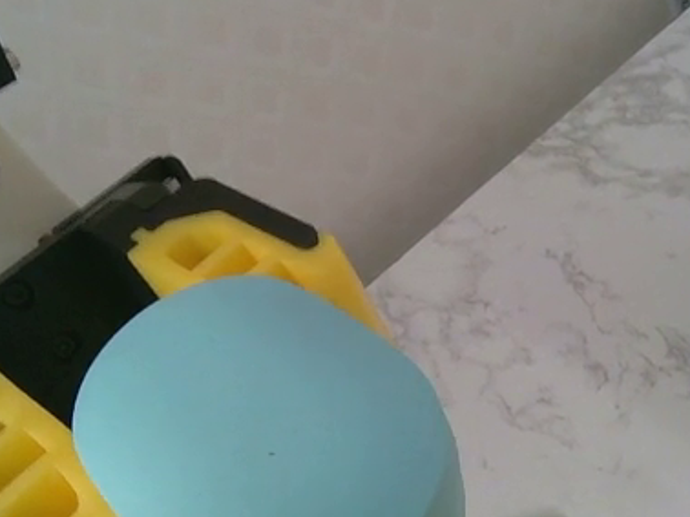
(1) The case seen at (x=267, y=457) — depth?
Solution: 0.086 m.
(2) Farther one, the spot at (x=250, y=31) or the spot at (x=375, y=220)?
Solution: The spot at (x=375, y=220).
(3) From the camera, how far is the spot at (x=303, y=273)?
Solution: 0.134 m.
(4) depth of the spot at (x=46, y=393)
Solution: 0.157 m.
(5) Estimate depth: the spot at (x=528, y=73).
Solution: 0.779 m.
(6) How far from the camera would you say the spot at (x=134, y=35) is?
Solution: 0.619 m.
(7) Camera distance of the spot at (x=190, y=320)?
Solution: 0.107 m.
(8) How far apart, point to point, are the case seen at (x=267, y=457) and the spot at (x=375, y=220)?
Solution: 0.693 m.
